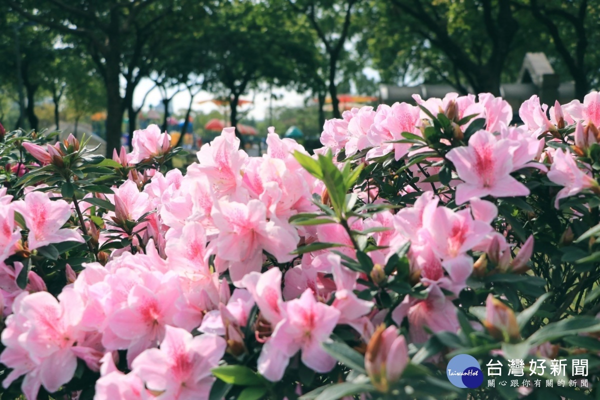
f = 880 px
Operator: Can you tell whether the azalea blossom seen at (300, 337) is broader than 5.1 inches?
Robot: no
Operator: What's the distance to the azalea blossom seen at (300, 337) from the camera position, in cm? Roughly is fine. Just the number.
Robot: 63
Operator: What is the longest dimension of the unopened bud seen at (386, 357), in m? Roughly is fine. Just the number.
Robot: 0.05
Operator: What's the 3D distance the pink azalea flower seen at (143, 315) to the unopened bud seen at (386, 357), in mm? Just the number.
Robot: 181
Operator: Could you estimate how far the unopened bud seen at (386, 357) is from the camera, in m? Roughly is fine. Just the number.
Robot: 0.62
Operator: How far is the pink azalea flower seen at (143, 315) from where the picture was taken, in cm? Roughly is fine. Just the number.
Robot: 65
